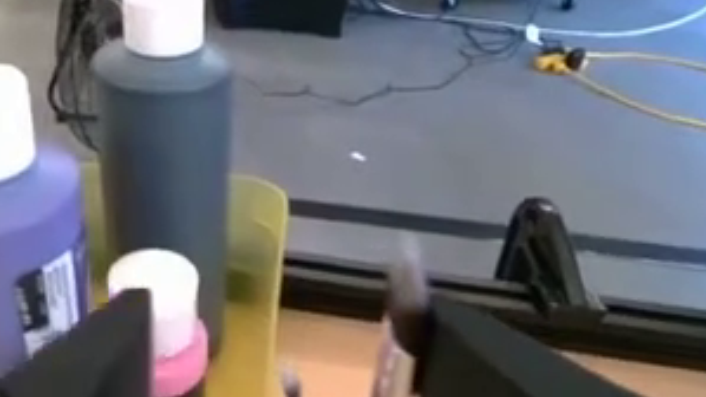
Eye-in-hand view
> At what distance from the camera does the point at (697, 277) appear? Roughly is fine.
187 centimeters
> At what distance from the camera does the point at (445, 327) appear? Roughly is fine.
10 centimeters
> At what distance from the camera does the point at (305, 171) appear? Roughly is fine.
201 centimeters
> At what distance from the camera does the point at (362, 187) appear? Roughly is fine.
199 centimeters
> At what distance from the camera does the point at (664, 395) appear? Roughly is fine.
35 centimeters
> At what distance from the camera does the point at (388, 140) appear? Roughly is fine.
221 centimeters
